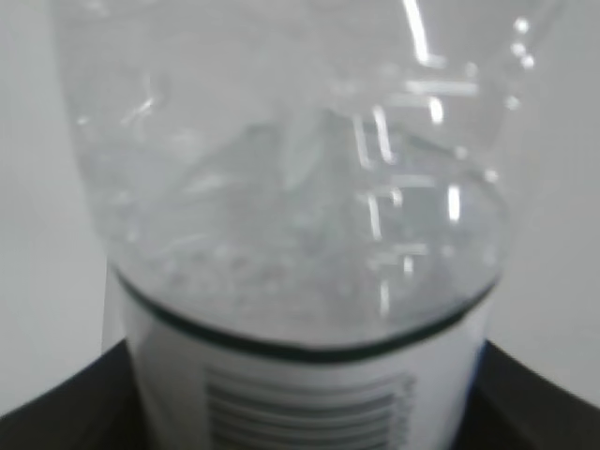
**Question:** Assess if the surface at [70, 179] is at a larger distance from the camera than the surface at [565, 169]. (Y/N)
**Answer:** Y

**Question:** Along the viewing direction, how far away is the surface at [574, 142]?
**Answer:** 34.9 cm

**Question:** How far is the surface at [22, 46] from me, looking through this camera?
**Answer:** 44.5 cm

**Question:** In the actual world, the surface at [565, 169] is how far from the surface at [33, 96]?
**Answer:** 47.4 cm

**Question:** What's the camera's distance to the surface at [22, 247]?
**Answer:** 39.9 cm

